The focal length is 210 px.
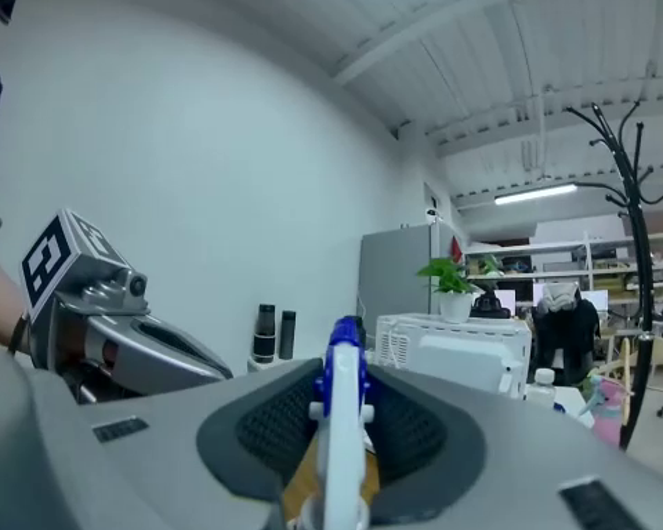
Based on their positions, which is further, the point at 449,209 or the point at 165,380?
the point at 449,209

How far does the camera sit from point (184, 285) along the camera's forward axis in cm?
71.4

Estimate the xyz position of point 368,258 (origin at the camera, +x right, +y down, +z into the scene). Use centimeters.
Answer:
(23.8, -4.0, 133.9)

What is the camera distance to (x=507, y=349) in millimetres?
382

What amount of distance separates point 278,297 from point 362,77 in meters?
1.904

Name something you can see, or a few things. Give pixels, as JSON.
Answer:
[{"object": "spray bottle", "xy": [337, 476]}]

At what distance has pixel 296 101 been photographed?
1090 mm

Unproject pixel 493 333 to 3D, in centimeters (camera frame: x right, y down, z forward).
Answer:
(39.8, 17.2, 42.0)

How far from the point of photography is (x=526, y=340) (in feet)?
1.185

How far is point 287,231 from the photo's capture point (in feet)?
3.405

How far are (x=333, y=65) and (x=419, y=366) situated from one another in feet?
6.692

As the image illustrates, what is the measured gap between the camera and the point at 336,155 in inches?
50.98

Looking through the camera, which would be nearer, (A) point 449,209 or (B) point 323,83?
(B) point 323,83

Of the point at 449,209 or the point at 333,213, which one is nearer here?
the point at 333,213

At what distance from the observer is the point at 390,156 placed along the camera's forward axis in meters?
1.786

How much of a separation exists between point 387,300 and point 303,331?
0.509 metres

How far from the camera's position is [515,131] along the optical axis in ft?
4.748

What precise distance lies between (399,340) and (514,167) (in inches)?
127.15
